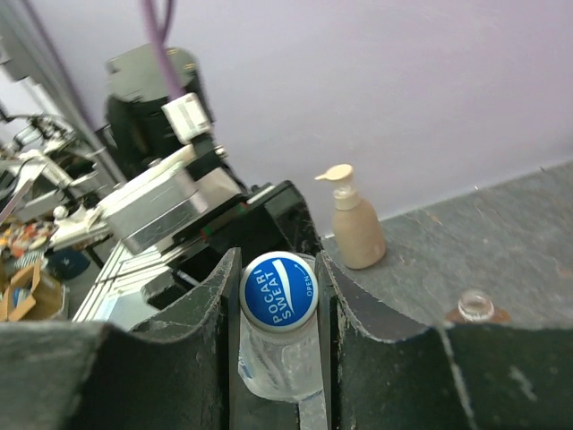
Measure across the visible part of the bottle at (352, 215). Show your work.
Physical size ~ 7.9 cm
Edges: (332, 222), (373, 209)
Apparent size = sqrt((373 - 332)**2 + (222 - 209)**2) = 43 px
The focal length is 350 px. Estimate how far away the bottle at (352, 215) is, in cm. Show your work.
Distance = focal length * physical size / apparent size = 350 * 7.9 / 43 = 64.3 cm
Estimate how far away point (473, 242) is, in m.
0.639
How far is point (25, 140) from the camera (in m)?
3.752
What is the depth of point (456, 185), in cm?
82.3
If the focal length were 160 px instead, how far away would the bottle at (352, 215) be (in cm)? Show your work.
Distance = focal length * physical size / apparent size = 160 * 7.9 / 43 = 29.4 cm
